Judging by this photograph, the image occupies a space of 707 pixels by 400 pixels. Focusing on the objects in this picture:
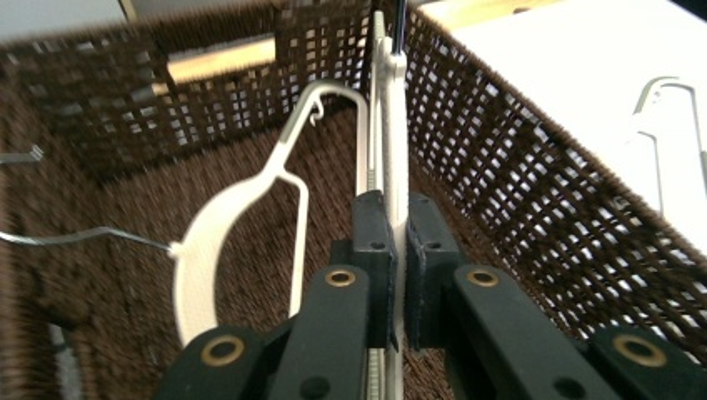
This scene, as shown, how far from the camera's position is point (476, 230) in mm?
295

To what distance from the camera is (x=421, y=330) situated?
0.081m

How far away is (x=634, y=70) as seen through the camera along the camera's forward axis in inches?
18.76

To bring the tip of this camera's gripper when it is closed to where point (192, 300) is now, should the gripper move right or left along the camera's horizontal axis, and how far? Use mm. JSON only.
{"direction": "left", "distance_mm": 87}

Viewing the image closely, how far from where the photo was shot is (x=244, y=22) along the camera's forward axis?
0.252 m

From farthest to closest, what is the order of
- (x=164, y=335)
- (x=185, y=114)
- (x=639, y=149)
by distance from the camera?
(x=639, y=149) → (x=185, y=114) → (x=164, y=335)

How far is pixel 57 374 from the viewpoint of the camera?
0.130 meters

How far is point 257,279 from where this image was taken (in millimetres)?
256

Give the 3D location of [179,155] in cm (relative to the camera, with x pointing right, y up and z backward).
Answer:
(-14.6, 3.7, -30.2)

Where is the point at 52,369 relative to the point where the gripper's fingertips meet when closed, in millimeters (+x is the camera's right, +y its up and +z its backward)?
(-117, -53, -14)

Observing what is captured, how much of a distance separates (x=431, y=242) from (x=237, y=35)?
0.237 meters

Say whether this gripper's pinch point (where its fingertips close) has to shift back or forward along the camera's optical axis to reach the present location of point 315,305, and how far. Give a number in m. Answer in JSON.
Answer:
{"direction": "back", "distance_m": 0.050}

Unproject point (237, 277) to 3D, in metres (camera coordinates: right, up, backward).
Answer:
(-0.082, -0.054, -0.255)

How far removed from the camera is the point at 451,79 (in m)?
0.258

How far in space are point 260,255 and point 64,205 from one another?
120mm

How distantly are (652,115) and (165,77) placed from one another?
0.517m

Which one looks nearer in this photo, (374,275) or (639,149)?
(374,275)

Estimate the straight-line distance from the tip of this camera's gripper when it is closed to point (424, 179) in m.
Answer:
0.215

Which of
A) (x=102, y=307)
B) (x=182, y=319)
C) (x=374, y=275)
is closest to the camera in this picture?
(x=374, y=275)

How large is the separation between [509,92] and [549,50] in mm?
336

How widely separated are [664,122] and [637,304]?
1.115 feet

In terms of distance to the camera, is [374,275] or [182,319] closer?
[374,275]

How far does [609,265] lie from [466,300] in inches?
7.31

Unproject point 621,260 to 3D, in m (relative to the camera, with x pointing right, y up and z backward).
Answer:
(0.146, -0.033, -0.196)

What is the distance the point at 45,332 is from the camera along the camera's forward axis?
13.2cm

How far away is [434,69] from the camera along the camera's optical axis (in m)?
0.268

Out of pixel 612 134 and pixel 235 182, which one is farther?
pixel 612 134
